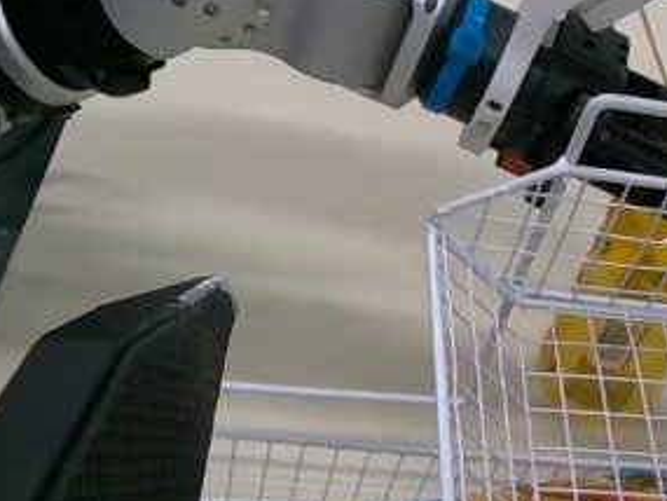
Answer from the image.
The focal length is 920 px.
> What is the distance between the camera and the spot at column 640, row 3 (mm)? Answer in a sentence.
The camera is separated from the spot at column 640, row 3 by 300 mm.
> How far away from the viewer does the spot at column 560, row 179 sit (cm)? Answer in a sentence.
From the viewpoint of this photo, the spot at column 560, row 179 is 25.7 cm away.
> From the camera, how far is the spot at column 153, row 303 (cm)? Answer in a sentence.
The camera sees the spot at column 153, row 303 at a depth of 8.9 cm.
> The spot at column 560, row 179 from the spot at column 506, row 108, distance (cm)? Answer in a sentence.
In the real scene, the spot at column 560, row 179 and the spot at column 506, row 108 are separated by 7.3 cm, point to point.
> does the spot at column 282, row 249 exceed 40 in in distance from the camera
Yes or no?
no
